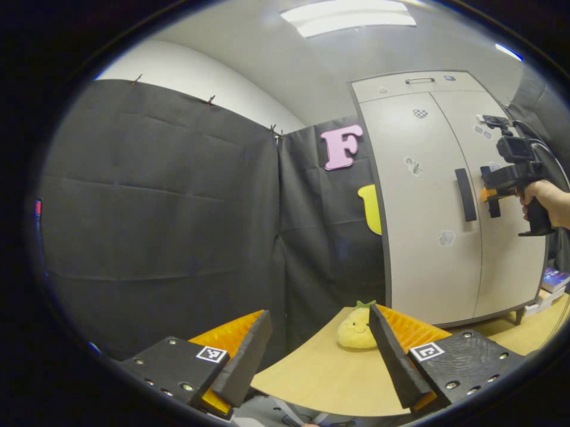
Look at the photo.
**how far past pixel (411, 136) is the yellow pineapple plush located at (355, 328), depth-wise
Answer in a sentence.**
It's 0.145 m deeper.

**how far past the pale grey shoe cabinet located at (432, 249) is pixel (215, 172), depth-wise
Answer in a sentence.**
It's 0.653 m deeper.

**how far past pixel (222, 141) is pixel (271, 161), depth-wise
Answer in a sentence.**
It's 0.381 m deeper.

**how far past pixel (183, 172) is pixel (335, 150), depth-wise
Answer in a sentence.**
It's 0.393 m deeper.

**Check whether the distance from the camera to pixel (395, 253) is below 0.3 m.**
no

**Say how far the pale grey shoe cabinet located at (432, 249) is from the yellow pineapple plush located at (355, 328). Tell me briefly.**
0.484 m

